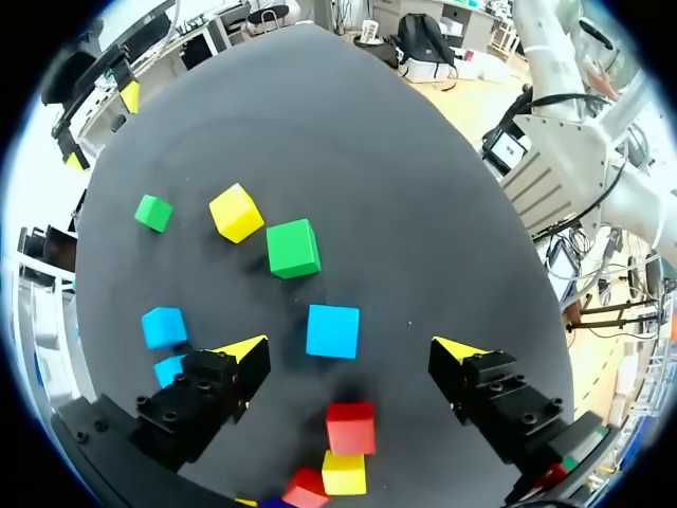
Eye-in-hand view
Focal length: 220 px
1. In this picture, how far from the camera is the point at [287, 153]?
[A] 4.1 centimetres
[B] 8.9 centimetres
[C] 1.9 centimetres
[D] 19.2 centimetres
[D] 19.2 centimetres
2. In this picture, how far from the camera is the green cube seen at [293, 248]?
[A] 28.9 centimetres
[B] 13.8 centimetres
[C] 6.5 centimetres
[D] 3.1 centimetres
[B] 13.8 centimetres
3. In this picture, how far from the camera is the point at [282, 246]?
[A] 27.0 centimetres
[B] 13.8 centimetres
[B] 13.8 centimetres
